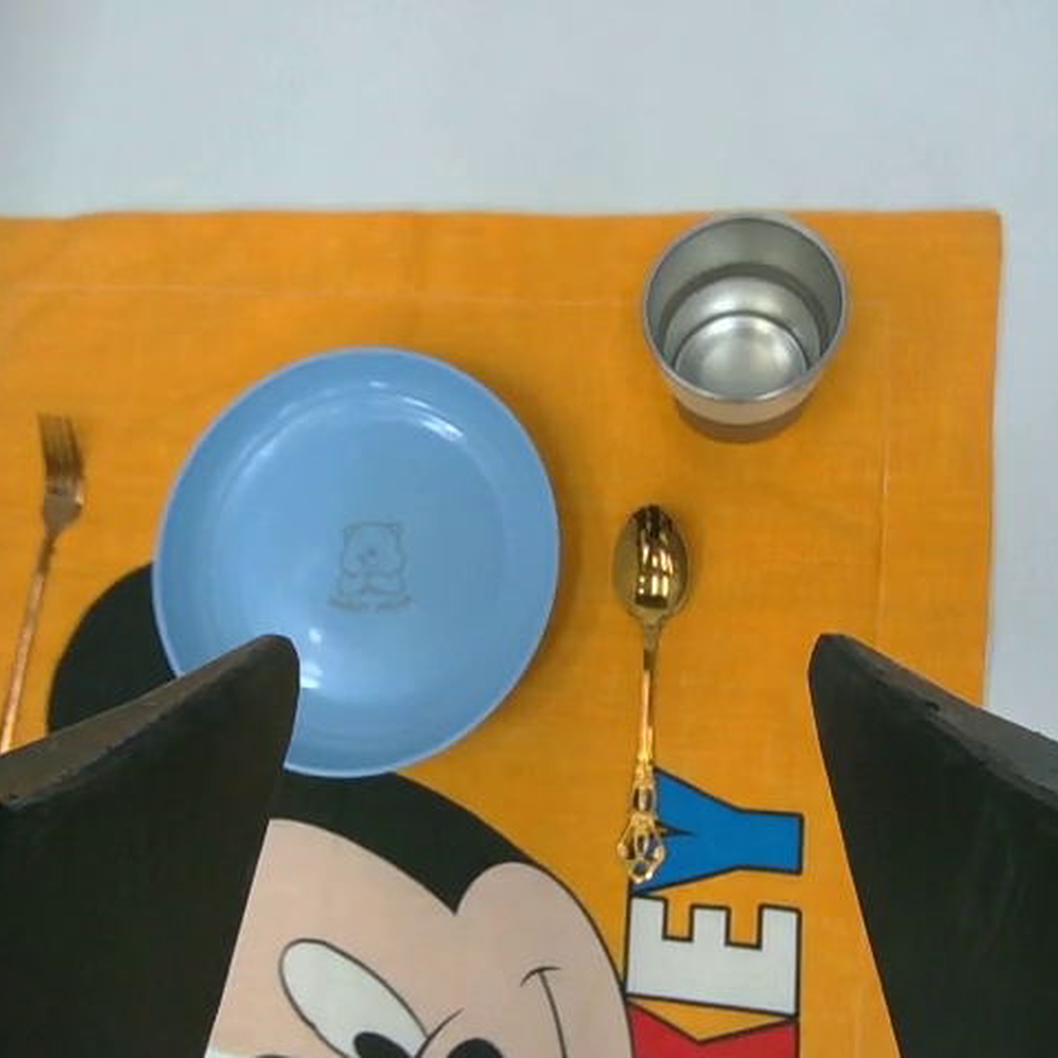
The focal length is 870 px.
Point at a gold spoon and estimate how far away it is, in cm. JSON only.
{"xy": [649, 560], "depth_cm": 38.2}
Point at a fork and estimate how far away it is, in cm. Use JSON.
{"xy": [60, 508], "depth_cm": 45.8}
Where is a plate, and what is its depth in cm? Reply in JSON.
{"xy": [364, 512], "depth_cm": 42.4}
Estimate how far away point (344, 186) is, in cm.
46.2
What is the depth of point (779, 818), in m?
0.369
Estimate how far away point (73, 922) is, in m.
0.082
